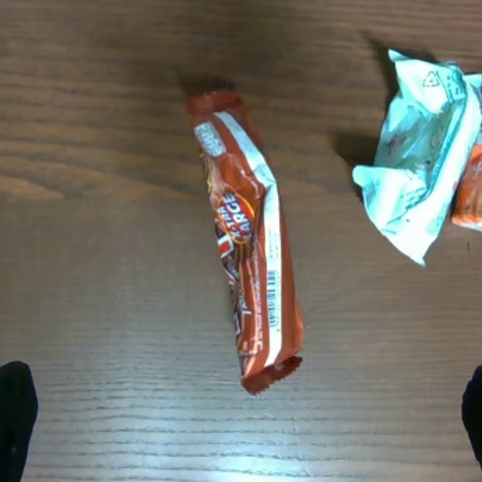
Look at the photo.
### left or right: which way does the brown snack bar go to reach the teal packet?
Right

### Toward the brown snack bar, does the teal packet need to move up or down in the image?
Down

